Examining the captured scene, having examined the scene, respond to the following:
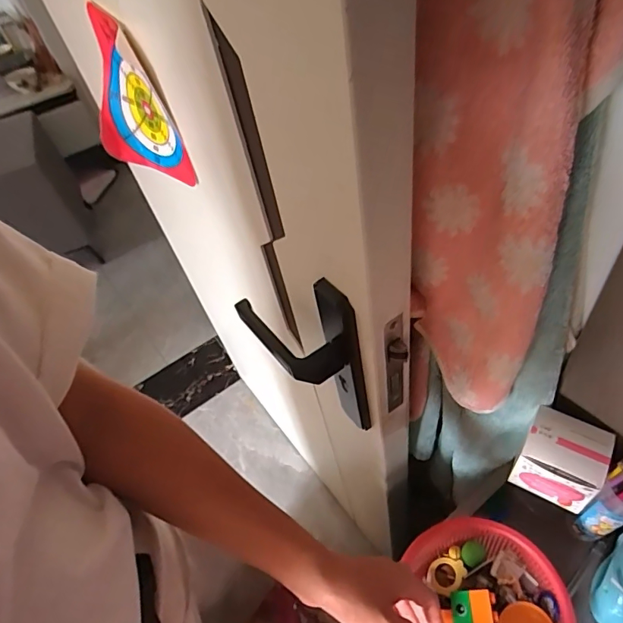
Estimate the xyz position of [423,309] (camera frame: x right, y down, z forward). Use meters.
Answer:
(0.118, -0.001, 0.464)

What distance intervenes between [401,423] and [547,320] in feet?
0.72

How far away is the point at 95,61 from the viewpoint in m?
0.75

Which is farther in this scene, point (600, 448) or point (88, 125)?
point (88, 125)

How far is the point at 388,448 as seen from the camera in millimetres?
580

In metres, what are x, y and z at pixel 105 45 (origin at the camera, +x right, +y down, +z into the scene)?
(-0.224, -0.296, 0.556)

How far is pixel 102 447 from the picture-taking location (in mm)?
365

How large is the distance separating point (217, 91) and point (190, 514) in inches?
13.25

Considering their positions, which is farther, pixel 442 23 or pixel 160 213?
pixel 160 213

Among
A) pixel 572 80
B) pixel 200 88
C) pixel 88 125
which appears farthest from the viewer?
pixel 88 125

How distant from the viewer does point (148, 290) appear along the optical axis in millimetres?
1940

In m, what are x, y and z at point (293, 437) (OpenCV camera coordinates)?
(-0.041, 0.363, 1.330)

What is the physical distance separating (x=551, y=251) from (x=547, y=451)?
23.5 cm

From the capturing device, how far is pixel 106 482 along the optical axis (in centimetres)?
36.9

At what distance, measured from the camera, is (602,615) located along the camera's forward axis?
1.409 feet

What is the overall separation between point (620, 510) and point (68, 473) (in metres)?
0.49

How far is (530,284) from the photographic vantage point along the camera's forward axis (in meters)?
0.32

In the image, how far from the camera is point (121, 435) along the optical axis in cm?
36.9

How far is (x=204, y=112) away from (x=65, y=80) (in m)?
1.95

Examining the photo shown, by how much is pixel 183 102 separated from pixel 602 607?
2.141 feet

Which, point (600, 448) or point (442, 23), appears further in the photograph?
point (600, 448)

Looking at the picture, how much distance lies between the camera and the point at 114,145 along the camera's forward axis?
2.005ft

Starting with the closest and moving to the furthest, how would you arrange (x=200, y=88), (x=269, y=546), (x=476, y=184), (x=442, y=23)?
(x=442, y=23)
(x=476, y=184)
(x=269, y=546)
(x=200, y=88)
